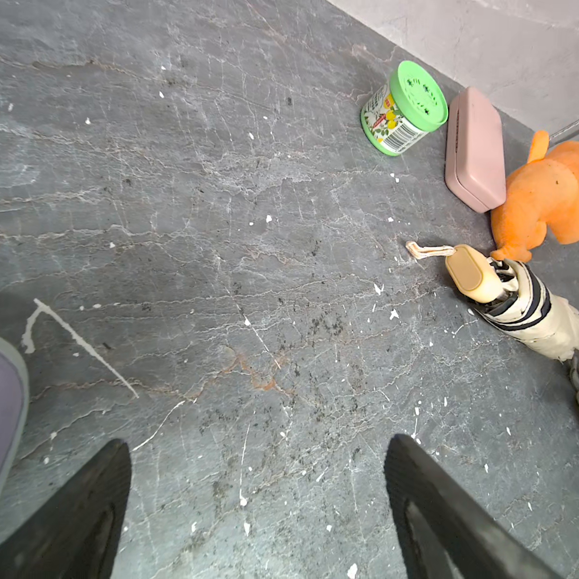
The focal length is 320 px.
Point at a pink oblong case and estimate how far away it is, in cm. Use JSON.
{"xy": [473, 129], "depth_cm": 39.0}
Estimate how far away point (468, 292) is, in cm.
28.8
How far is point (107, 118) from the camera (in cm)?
21.3
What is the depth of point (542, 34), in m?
0.451
